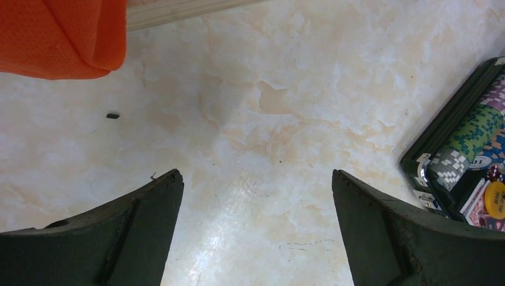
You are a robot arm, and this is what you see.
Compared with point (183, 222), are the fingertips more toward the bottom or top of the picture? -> Top.
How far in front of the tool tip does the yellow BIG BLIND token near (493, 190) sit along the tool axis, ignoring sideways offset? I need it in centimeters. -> Approx. 8.5 centimeters.
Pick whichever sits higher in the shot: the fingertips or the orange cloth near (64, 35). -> The orange cloth near (64, 35).
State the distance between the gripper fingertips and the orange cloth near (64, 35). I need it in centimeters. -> Approx. 11.2 centimeters.
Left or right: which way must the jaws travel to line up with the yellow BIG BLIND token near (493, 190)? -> Right.
